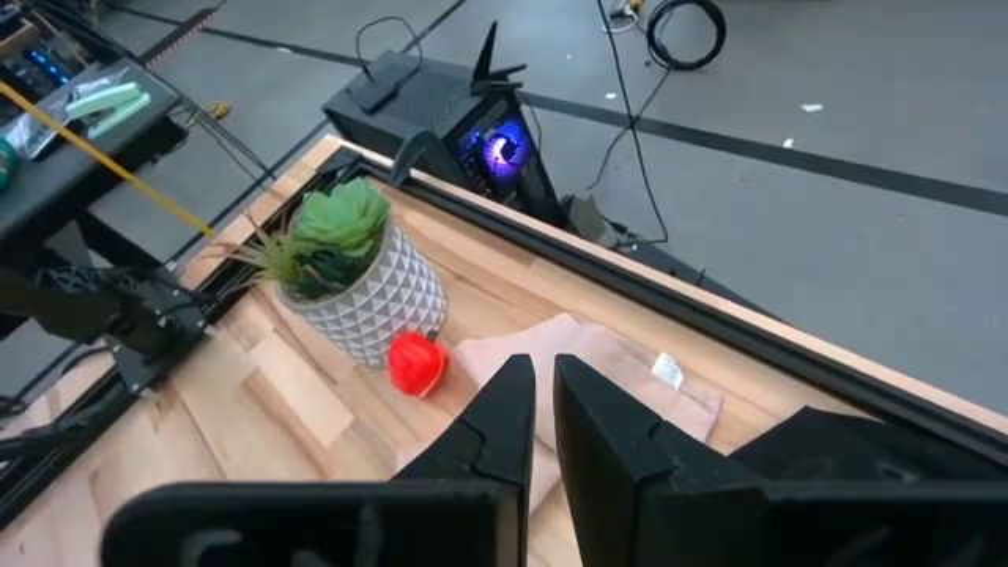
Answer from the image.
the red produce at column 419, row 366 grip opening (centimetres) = 6.1
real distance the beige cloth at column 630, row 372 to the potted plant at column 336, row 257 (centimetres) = 26.9
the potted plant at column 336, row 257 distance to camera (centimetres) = 45.4
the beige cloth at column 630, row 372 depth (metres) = 0.407
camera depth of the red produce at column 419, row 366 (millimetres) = 486
